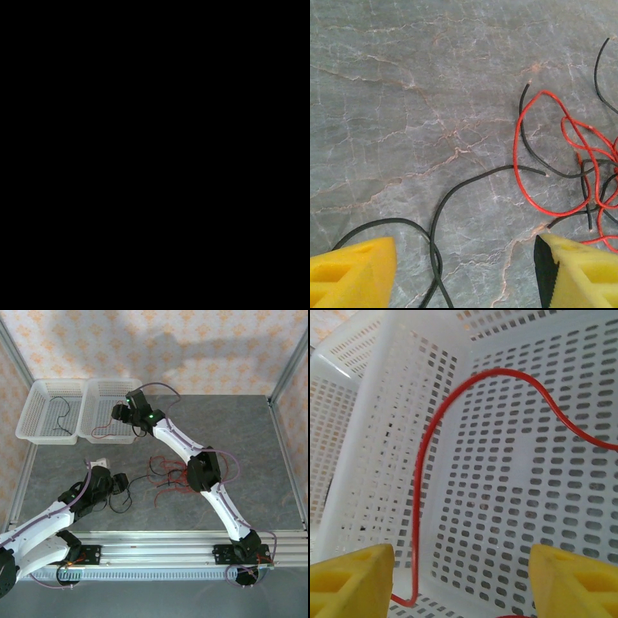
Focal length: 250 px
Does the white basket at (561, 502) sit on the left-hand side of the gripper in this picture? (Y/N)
N
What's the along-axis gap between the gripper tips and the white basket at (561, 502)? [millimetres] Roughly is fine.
93 millimetres
